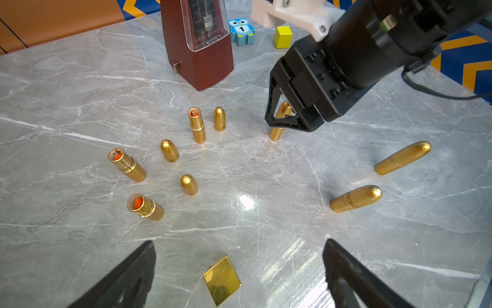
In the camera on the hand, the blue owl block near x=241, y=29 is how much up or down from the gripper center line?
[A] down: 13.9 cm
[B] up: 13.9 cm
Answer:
[B] up: 13.9 cm
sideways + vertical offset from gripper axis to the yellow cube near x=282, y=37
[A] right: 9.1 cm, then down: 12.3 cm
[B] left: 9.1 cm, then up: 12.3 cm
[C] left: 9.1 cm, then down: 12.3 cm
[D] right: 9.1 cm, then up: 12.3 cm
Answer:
[D] right: 9.1 cm, then up: 12.3 cm
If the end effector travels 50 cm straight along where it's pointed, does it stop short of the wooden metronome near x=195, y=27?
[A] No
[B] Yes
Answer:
[A] No
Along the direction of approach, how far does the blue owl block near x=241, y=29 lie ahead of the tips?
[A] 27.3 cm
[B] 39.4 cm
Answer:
[B] 39.4 cm
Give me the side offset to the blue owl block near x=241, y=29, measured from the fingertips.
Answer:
right: 0.3 cm
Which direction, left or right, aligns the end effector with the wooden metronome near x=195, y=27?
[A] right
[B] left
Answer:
[B] left
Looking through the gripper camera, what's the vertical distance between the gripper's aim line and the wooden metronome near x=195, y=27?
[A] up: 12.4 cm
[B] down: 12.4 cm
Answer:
[A] up: 12.4 cm
